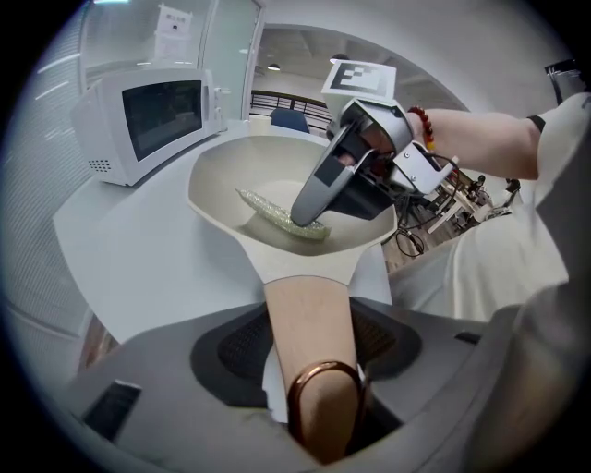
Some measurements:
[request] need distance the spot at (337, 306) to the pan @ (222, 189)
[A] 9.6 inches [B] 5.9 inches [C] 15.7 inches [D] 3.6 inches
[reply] A
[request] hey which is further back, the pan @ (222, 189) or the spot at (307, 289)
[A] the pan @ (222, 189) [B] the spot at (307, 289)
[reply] A
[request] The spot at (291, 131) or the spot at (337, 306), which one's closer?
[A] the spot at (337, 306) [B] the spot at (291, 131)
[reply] A
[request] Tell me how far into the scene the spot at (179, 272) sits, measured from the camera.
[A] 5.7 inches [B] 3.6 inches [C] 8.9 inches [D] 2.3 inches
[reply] A
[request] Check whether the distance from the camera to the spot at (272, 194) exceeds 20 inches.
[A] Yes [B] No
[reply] B
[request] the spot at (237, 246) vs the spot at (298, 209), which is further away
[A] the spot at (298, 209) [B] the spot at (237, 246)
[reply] B
